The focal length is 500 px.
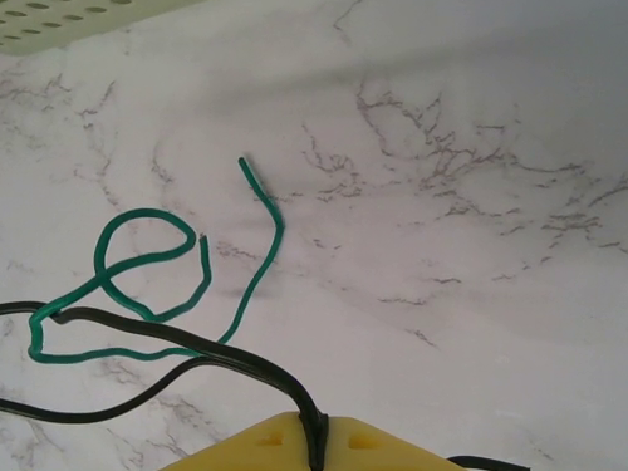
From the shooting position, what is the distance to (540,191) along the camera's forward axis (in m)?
0.148

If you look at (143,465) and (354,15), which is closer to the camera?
(354,15)

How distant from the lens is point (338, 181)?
0.180 m

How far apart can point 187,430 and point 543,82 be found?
0.197m

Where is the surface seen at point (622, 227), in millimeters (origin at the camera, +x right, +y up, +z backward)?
(87, 2, -138)

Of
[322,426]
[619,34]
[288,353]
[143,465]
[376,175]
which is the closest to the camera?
[322,426]

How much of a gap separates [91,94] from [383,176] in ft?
0.514

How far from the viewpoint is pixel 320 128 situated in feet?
0.598

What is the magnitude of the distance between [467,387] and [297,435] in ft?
0.323

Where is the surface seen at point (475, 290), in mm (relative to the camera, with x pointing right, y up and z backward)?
(52, -18, -158)

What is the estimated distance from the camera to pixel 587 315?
0.143 metres

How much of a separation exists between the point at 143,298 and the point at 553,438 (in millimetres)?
176

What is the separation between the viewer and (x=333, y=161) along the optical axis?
0.591ft

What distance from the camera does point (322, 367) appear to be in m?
0.186

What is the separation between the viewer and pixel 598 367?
142 mm

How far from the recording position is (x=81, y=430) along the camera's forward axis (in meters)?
0.258

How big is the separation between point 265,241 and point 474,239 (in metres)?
0.080

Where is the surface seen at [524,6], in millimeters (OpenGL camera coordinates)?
(62, 68, -148)

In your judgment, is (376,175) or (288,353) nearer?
(376,175)

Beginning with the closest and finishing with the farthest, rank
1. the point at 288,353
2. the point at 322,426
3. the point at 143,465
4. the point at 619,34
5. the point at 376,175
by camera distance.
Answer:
1. the point at 322,426
2. the point at 619,34
3. the point at 376,175
4. the point at 288,353
5. the point at 143,465

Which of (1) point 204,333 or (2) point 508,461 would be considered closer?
(2) point 508,461

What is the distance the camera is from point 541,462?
0.150m

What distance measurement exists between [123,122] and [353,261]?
0.430 feet
